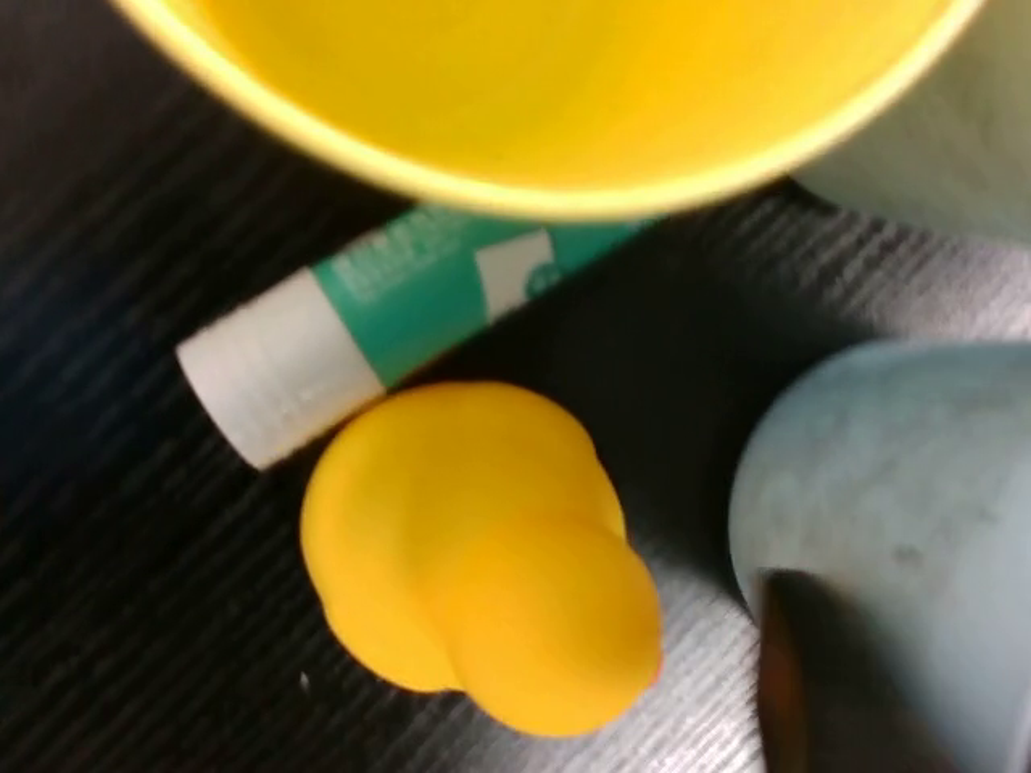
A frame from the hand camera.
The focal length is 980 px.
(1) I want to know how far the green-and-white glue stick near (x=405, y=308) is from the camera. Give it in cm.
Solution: The range from the camera to the green-and-white glue stick near (x=405, y=308) is 12.9 cm.
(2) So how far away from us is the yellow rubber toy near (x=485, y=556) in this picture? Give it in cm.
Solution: The distance between the lens and the yellow rubber toy near (x=485, y=556) is 12.0 cm.
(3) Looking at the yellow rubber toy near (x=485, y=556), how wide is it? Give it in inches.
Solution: The breadth of the yellow rubber toy near (x=485, y=556) is about 1.7 in.
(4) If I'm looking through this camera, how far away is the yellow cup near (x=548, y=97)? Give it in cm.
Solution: The camera sees the yellow cup near (x=548, y=97) at a depth of 13.9 cm.
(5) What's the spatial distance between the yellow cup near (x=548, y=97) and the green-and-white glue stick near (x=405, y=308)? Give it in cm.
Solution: The distance separating the yellow cup near (x=548, y=97) and the green-and-white glue stick near (x=405, y=308) is roughly 3.7 cm.
